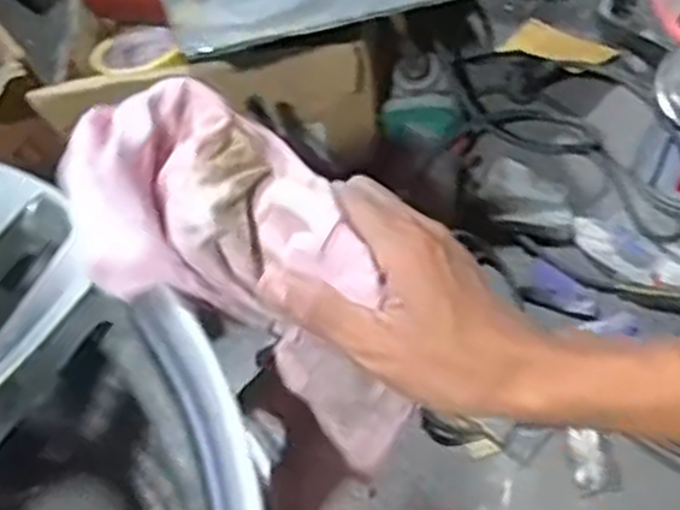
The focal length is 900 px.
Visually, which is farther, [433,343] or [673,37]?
[673,37]

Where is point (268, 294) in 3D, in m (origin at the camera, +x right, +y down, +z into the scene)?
(-0.034, 0.019, 0.427)

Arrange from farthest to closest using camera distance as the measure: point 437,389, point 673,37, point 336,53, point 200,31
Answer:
point 673,37 → point 336,53 → point 200,31 → point 437,389

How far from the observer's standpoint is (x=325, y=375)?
454 millimetres

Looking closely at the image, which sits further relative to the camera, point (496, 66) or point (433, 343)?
point (496, 66)

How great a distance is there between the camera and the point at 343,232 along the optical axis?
41.1 cm

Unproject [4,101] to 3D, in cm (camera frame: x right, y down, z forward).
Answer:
(-28.6, -13.1, 77.4)

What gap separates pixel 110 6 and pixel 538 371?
2.167 feet

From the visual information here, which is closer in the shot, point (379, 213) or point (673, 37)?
point (379, 213)

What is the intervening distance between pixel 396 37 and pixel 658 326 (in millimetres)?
337

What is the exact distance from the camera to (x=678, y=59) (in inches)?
29.67

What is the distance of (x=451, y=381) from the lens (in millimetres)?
393

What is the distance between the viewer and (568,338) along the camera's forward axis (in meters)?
0.400

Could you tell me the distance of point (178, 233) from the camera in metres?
0.408

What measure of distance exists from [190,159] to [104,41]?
22.01 inches

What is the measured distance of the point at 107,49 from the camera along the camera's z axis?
92.6 cm

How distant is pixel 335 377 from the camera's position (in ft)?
1.488

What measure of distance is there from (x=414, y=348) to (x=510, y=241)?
43.5cm

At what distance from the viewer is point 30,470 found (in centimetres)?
79.3

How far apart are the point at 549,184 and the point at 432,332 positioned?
48.0 cm

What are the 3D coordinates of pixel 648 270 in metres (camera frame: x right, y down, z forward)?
(0.276, 0.013, 0.794)

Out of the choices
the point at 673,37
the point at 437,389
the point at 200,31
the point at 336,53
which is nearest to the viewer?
the point at 437,389

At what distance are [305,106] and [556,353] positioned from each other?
443 millimetres
